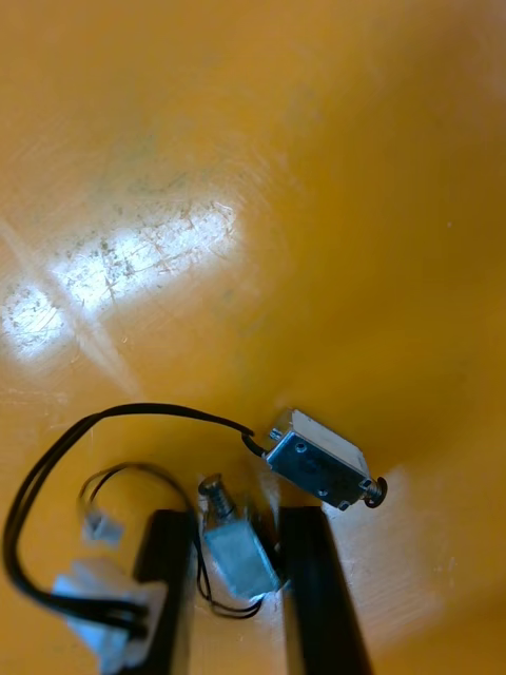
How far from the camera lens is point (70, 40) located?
0.075 metres

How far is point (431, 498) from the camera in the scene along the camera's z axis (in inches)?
3.83

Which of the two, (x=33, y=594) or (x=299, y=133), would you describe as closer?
(x=299, y=133)

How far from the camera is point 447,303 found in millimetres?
85

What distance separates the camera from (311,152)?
0.257ft

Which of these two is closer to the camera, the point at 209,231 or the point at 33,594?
the point at 209,231

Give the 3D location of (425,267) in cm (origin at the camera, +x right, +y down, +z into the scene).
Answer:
(3.7, -1.2, 8.3)

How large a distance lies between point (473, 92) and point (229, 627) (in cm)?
13.7

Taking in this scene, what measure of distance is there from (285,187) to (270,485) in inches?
2.62

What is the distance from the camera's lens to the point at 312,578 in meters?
0.079

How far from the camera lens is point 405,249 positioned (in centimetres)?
8.2

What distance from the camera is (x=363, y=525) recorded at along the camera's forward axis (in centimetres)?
10.0

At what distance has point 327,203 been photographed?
8.1 cm

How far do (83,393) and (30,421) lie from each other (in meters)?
0.015

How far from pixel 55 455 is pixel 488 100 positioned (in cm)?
11.7

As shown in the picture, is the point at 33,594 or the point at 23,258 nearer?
the point at 23,258

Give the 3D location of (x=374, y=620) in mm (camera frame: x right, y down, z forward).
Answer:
(35, 77, 108)

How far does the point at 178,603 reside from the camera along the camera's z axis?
7.5 cm

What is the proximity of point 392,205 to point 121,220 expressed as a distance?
0.054 meters

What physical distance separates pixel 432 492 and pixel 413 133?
7.9 centimetres

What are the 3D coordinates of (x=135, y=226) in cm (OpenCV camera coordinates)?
(-2.2, -2.0, 8.3)
